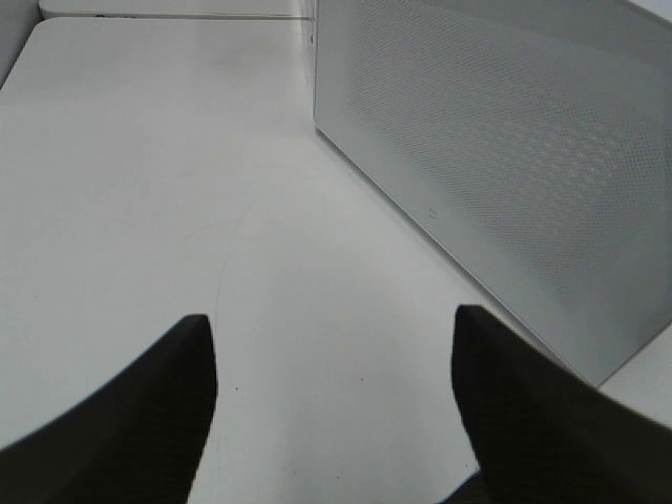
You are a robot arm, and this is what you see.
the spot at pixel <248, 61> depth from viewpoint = 599 mm
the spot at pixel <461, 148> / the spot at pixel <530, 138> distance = 59 mm
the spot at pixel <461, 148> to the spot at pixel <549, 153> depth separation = 61 mm
